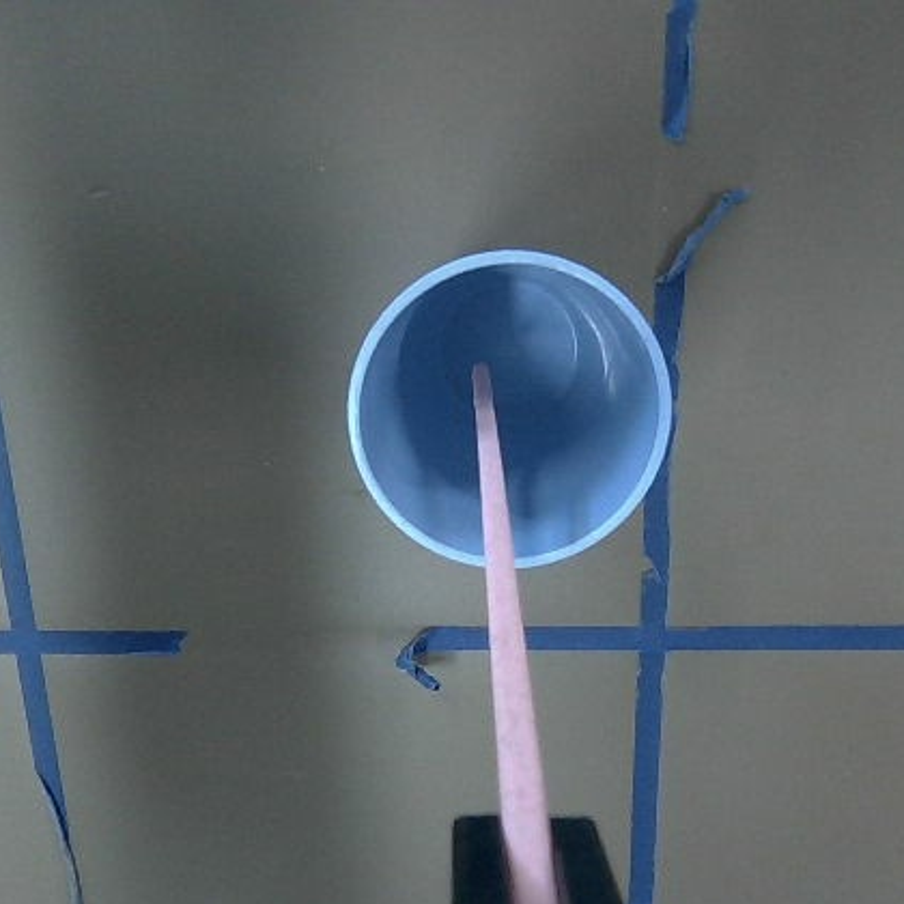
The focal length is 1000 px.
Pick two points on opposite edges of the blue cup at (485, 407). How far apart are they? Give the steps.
Real size ≈ 7.8 cm
Endpoints: (349, 407), (670, 407)
Size in the image = 670 - 349 = 321 px
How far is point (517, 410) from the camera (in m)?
0.347
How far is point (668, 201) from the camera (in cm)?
32.5
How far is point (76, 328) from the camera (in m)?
0.348
